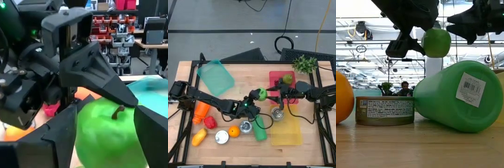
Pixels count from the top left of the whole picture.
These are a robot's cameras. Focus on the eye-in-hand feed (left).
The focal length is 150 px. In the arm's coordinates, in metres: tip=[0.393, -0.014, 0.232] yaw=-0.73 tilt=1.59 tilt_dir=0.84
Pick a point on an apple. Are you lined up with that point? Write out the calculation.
Apple: pixel (108, 133)
Going straight down, the gripper lands at: (104, 148)
Offset right in the picture ≈ 0.004 m
Offset up in the picture ≈ 0.006 m
Picture right, in the arm's axes = (cos(yaw), sin(yaw)) = (cos(-0.73), sin(-0.73)) = (0.745, -0.667)
Picture up, in the arm's axes = (-sin(yaw), cos(yaw)) = (0.667, 0.745)
Move = offset right × picture right + offset up × picture up = 0.004 × (0.745, -0.667) + 0.006 × (0.667, 0.745) = (0.007, 0.002) m
Goal = tip + move = (0.393, -0.014) + (0.007, 0.002) = (0.400, -0.012) m
Distance to move = √(0.007² + 0.002²) = 0.007 m
Lined up (within 0.02 m)? 0.007 < 0.02, so yes
